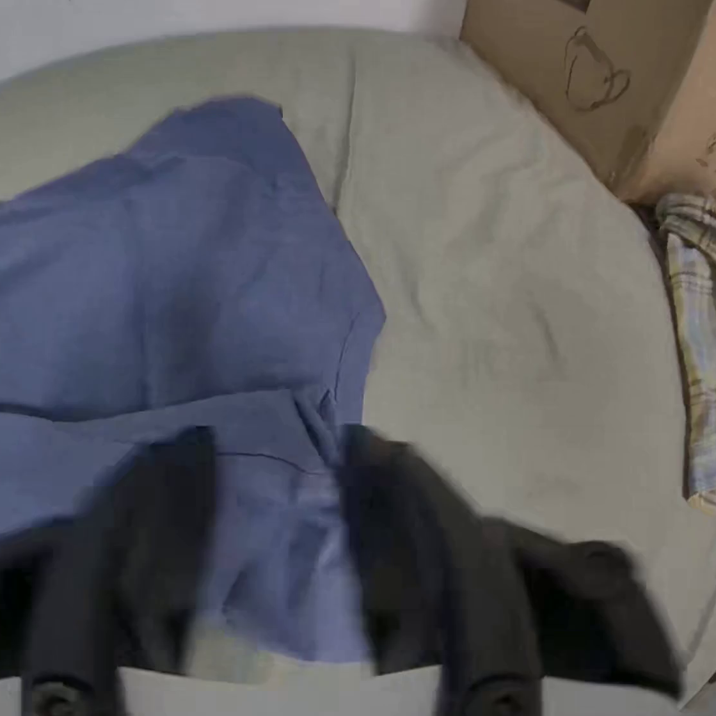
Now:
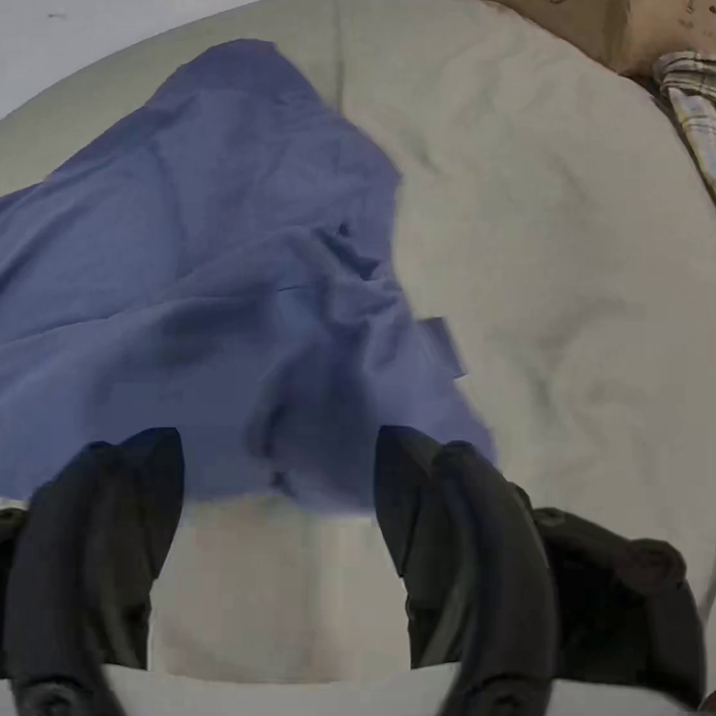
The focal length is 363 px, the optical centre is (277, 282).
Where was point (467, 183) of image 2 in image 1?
[449, 333]
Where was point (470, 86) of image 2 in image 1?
[474, 201]
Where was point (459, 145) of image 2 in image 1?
[450, 282]
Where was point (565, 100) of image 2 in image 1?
[563, 234]
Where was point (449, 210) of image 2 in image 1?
[425, 364]
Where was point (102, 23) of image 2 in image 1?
[108, 13]
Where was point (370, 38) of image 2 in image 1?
[381, 111]
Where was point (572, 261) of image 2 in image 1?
[528, 434]
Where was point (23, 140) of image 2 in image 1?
[0, 129]
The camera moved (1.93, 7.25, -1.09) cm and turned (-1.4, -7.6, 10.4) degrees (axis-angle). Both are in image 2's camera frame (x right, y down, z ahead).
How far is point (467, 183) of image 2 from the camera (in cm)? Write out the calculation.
Match in image 1: (449, 333)
Lens distortion: too large to triangulate
Depth by eye ≈ 22.1 cm
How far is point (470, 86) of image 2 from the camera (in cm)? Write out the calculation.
Match in image 1: (474, 201)
Lens distortion: too large to triangulate
Depth by eye ≈ 29.0 cm
